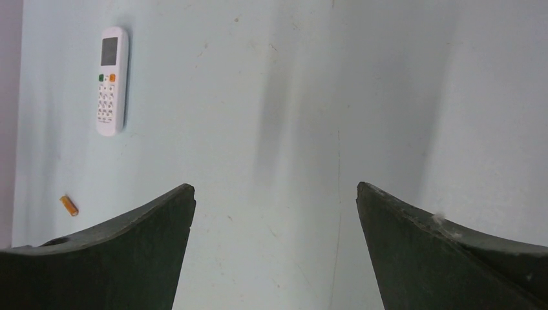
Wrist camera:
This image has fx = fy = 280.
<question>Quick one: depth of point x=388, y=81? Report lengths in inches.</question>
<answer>8.8 in.</answer>
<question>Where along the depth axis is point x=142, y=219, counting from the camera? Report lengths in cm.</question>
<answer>9.2 cm.</answer>
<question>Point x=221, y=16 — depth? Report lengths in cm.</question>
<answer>30.1 cm.</answer>
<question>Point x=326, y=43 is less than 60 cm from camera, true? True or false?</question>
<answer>True.</answer>
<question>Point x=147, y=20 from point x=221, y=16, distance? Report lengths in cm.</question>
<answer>12.6 cm.</answer>
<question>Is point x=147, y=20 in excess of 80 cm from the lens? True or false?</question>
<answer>False.</answer>
